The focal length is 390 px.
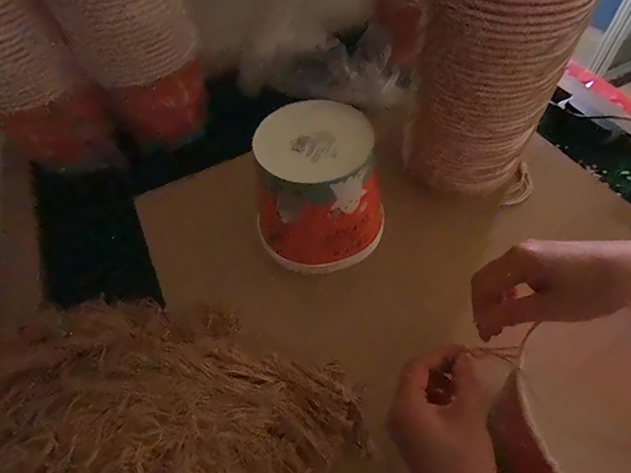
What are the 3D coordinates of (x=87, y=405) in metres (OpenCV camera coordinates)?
(-0.202, 0.150, 0.347)

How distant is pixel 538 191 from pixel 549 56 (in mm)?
252

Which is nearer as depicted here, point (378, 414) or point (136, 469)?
point (136, 469)

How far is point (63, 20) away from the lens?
479 millimetres

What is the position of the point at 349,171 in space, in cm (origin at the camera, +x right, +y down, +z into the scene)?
(3.4, -6.4, 38.5)

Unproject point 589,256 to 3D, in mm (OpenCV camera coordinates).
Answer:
(197, 14, 282)

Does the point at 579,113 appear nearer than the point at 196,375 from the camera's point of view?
No

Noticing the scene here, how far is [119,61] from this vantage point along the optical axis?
52.5 centimetres

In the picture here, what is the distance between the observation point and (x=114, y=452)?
1.050 feet

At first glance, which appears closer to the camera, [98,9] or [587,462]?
[587,462]

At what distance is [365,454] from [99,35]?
1.885ft

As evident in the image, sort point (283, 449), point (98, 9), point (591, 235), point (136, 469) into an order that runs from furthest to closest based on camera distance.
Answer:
point (591, 235) → point (98, 9) → point (283, 449) → point (136, 469)

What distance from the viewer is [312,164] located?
40.4 cm

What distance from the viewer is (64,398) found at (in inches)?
14.08

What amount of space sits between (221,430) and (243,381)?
0.145ft

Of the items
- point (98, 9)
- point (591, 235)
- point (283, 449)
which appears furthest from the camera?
point (591, 235)

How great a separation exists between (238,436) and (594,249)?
1.076 feet

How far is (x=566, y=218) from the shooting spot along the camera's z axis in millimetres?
587

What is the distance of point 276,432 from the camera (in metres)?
0.361

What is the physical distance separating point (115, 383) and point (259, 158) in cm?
25.3

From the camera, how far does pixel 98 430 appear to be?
1.081ft

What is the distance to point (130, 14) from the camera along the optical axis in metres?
0.494

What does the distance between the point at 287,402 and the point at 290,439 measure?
0.031m
